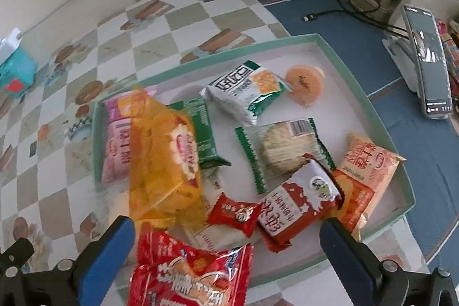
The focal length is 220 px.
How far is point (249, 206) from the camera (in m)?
0.17
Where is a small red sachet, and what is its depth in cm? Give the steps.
Pixel: (234, 212)
Opposite edges: (213, 206), (257, 221)
Size in pixels = sqrt((257 - 213)^2 + (221 - 206)^2) = 46 px
Actual size: about 3.7 cm
Depth = focal length * actual size / size in pixels = 220 * 3.7 / 46 = 17.7 cm
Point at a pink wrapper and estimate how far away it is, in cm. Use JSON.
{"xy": [114, 143], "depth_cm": 19.7}
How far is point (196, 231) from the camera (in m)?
0.18
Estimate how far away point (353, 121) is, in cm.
21.6
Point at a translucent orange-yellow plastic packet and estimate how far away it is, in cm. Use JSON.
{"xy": [163, 158], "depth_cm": 14.3}
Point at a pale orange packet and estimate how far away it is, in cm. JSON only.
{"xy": [366, 172], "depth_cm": 16.3}
